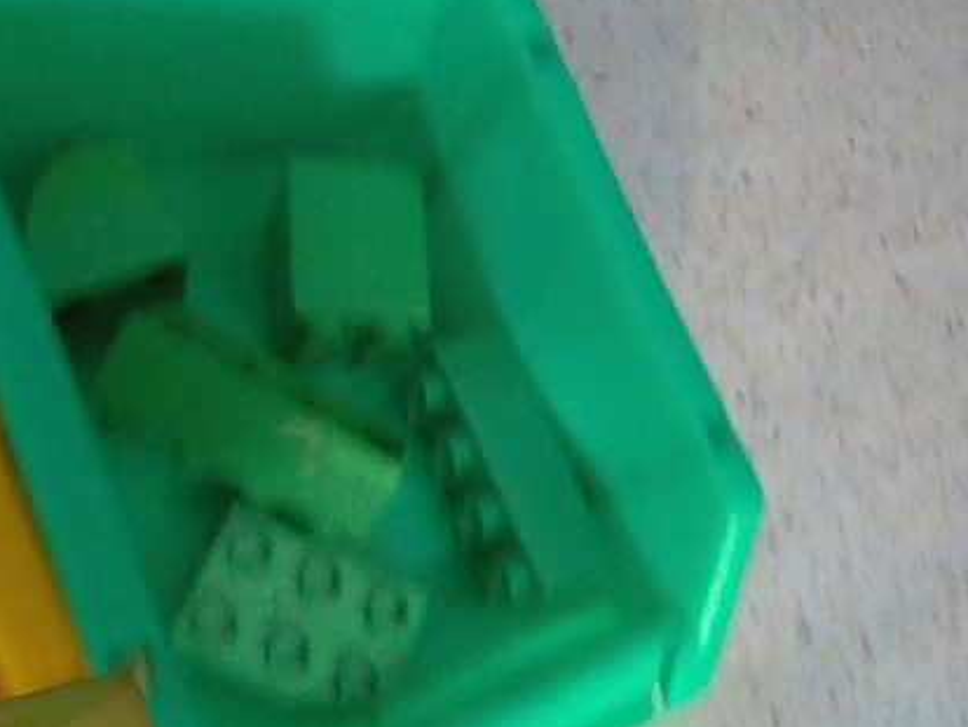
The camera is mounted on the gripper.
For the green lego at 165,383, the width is 2.3 cm.
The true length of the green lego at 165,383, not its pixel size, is 6.4 cm.
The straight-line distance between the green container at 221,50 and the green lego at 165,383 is 7.0 cm.
